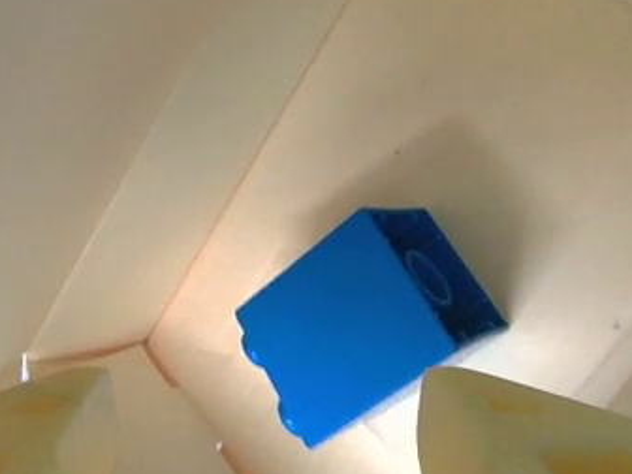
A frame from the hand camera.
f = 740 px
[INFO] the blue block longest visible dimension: 2 inches
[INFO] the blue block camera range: 6 inches
